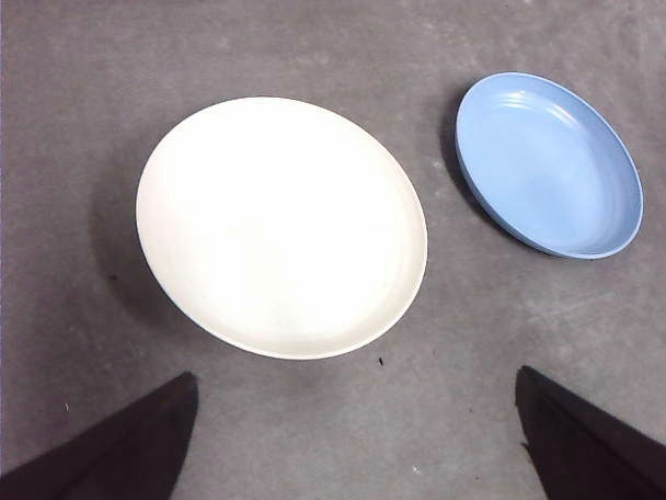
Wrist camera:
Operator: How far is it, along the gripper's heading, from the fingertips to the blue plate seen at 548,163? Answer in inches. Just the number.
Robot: 15.2
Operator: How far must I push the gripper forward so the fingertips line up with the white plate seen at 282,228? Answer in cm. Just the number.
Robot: 24.7
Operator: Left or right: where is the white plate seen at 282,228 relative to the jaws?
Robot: left
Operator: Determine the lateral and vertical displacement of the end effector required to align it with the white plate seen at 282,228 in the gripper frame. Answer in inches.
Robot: left by 2.3 / down by 1.3
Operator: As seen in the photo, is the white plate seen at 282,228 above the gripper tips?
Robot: yes
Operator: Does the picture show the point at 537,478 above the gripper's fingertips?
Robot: no
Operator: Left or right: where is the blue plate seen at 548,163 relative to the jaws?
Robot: right
